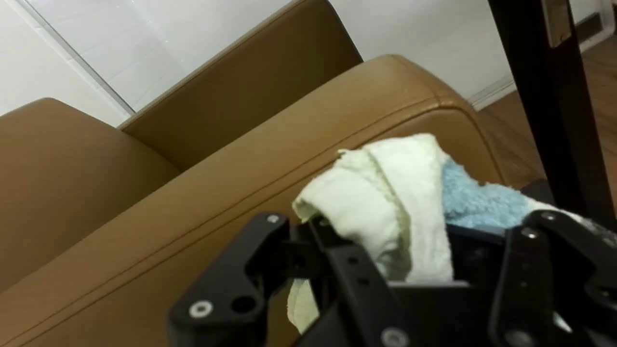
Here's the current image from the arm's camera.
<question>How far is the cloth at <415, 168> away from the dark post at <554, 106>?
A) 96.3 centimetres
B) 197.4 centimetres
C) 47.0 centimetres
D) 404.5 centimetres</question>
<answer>C</answer>
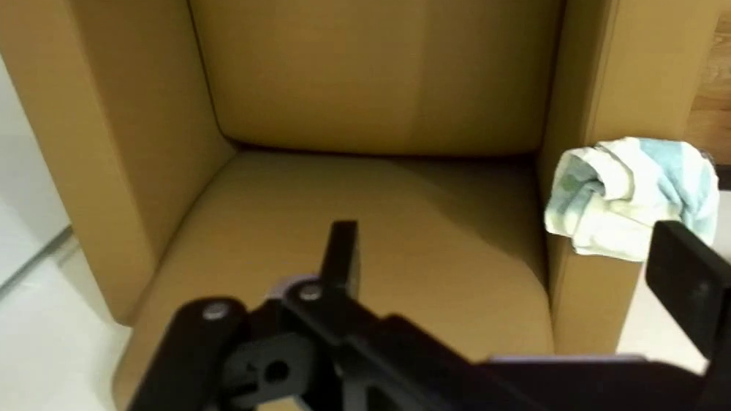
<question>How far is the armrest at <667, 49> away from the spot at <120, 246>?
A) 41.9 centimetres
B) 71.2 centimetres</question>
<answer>B</answer>
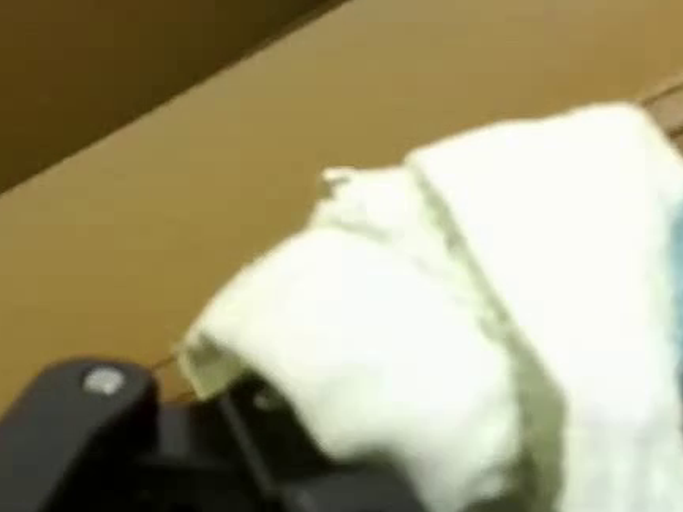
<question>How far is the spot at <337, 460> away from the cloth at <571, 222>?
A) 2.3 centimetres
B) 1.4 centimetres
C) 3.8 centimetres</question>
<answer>C</answer>
